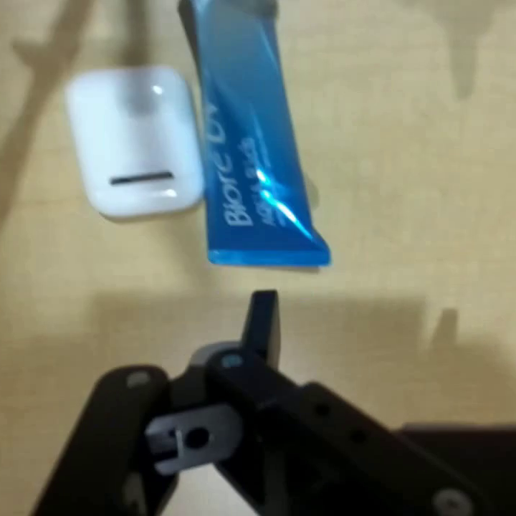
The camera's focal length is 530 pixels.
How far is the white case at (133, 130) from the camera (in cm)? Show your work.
Actual span ≈ 5.3 cm
Endpoints: (123, 68), (147, 215)
Span in pixels = sqrt((147 - 123)^2 + (215 - 68)^2) = 149 px
Depth = focal length * actual span / span in pixels = 530 * 5.3 / 149 = 18.9 cm
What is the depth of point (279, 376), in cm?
11.0
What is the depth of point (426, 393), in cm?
27.4
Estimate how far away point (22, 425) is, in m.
0.24
